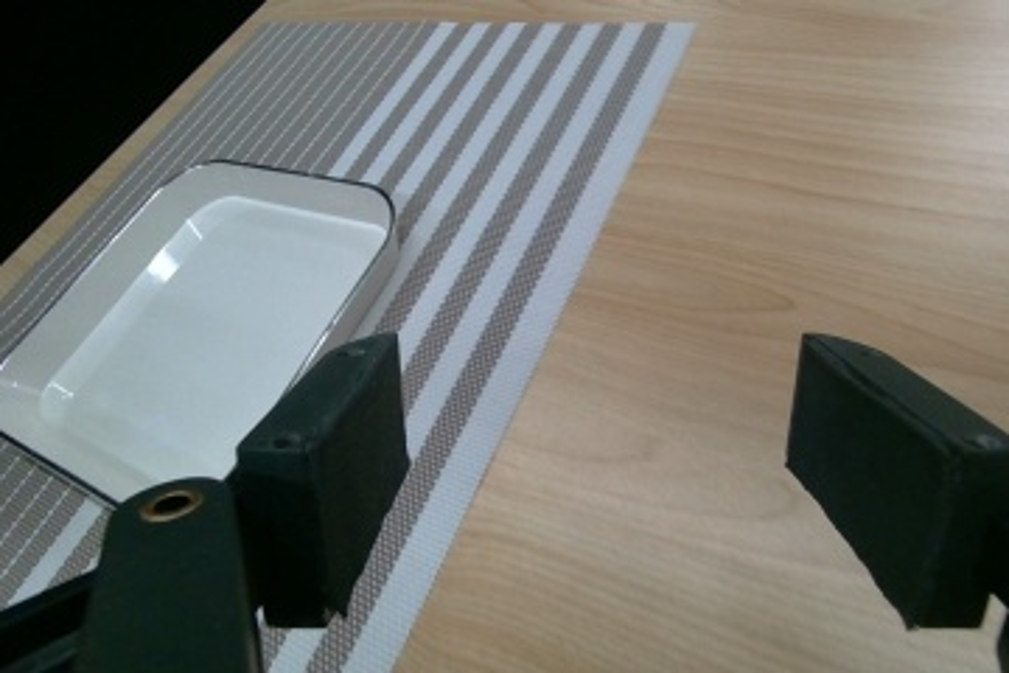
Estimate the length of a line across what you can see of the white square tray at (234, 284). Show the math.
Actual size ≈ 15.5 cm
Opposite edges: (66, 472), (327, 179)
Size in the image = √((327 - 66)² + (472 - 179)²) = 392 px
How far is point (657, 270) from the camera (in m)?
0.22
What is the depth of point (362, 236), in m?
0.27
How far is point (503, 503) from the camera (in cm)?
18.9
